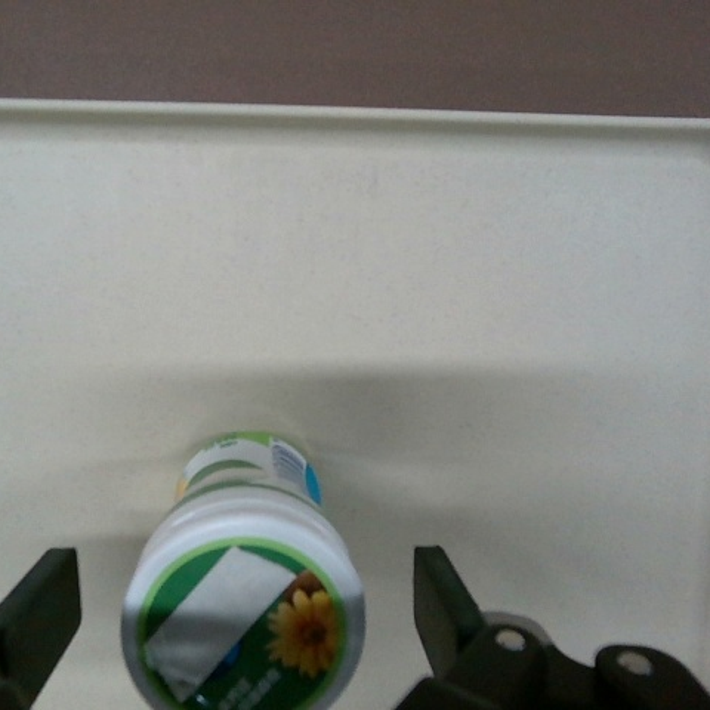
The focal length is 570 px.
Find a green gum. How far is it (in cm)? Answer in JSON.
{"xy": [244, 608], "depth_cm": 12.7}
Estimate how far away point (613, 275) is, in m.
0.205
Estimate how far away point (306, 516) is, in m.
0.131
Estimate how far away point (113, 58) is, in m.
0.189
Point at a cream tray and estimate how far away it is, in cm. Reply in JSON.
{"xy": [278, 266], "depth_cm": 19.8}
